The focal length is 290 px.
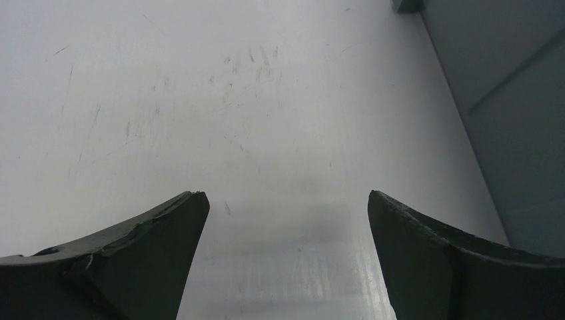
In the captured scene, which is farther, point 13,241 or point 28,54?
point 28,54

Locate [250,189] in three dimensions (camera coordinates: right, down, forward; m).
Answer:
(-0.025, 0.019, 0.200)

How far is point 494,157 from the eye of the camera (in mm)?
193

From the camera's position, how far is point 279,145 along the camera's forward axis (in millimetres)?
211

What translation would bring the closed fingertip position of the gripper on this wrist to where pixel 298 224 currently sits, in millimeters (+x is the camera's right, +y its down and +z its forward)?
(9, 23, 43)

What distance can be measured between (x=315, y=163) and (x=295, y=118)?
0.127 feet

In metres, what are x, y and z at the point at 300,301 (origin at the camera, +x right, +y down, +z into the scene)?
(0.009, 0.085, 0.178)

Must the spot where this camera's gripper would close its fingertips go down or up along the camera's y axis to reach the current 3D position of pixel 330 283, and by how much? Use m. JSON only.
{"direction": "down", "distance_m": 0.057}

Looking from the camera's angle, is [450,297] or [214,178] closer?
[450,297]

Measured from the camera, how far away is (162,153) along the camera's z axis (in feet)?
0.68

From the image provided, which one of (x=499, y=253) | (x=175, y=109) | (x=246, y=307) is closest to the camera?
(x=499, y=253)

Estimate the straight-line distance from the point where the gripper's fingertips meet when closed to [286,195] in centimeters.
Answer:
5.0

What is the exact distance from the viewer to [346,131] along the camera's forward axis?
8.50 inches

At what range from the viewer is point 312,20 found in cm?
25.3

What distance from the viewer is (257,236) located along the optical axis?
0.19 metres

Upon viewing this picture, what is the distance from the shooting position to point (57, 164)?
203 mm

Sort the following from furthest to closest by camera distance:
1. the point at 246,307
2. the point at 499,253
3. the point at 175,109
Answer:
the point at 175,109, the point at 246,307, the point at 499,253

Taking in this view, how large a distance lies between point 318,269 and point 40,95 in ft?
0.81

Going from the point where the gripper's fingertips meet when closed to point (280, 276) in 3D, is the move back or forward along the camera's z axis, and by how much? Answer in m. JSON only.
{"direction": "forward", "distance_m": 0.033}

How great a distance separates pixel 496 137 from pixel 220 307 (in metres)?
0.21

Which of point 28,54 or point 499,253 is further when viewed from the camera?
point 28,54

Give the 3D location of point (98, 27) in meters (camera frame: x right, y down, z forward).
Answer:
(-0.162, -0.117, 0.246)

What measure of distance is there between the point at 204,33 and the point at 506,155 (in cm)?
24.4

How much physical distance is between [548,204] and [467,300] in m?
0.14

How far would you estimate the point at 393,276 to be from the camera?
0.374ft

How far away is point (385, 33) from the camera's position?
25.0 cm

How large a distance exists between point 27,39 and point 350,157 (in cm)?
28.4
